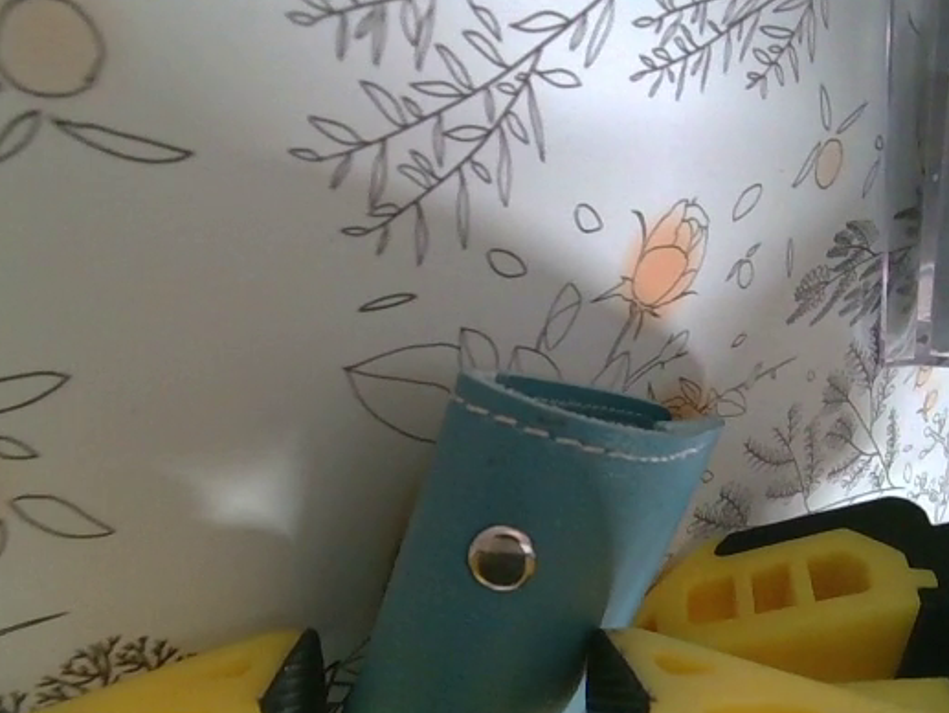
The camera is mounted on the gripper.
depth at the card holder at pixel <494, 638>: 87 mm.
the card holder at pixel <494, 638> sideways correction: Right: 4 mm.
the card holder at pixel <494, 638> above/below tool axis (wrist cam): Up: 7 mm.
